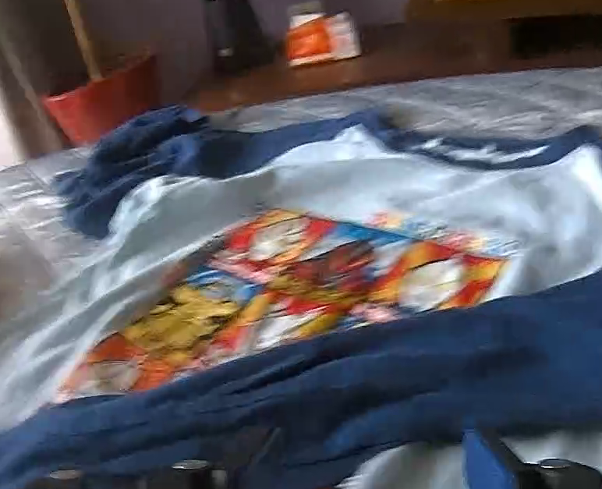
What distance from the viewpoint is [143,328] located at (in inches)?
10.07

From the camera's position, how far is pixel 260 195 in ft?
1.070

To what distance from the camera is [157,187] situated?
1.083 ft

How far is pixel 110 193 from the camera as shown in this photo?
0.362 meters

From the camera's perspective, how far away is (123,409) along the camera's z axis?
20.0 centimetres

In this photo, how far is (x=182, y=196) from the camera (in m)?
0.326

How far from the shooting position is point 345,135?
357 mm

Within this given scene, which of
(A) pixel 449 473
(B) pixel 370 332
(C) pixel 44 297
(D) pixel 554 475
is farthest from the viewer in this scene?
(C) pixel 44 297

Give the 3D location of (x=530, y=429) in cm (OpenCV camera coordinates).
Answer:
(7.5, 6.0, 15.5)

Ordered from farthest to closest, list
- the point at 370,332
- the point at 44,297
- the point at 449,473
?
1. the point at 44,297
2. the point at 370,332
3. the point at 449,473

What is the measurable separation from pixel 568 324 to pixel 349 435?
0.091 m

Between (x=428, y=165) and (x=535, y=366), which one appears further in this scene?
(x=428, y=165)

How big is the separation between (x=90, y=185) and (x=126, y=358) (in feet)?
0.695

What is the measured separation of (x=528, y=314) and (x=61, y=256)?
0.305m

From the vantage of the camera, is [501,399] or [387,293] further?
[387,293]

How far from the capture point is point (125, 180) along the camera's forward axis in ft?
1.212

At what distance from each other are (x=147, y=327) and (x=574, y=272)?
0.203 meters

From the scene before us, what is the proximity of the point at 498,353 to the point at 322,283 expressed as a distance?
0.314ft

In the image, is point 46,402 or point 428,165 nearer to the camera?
point 46,402

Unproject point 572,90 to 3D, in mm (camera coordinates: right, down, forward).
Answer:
(208, -127, 368)

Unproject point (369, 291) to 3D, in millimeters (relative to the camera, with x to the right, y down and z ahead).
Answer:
(30, 21, 235)

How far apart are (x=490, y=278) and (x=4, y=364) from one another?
26.2 cm

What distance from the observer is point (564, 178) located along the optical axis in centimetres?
27.2
